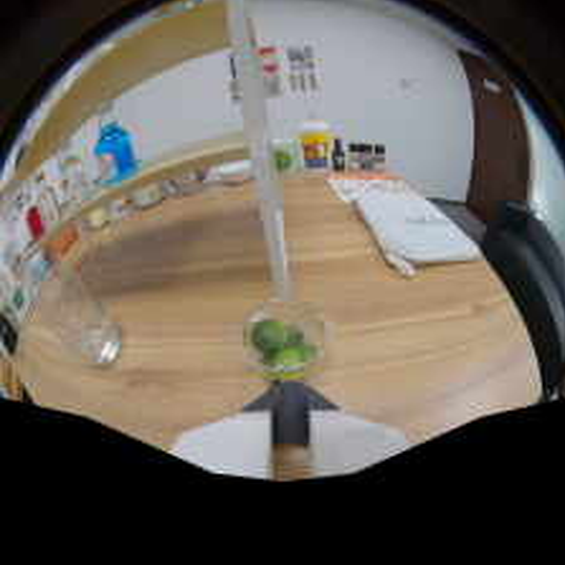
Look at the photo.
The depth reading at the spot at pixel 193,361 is 193 millimetres.
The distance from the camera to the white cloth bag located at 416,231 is 273 millimetres.
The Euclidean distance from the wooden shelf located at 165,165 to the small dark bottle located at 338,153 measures 516 millimetres.
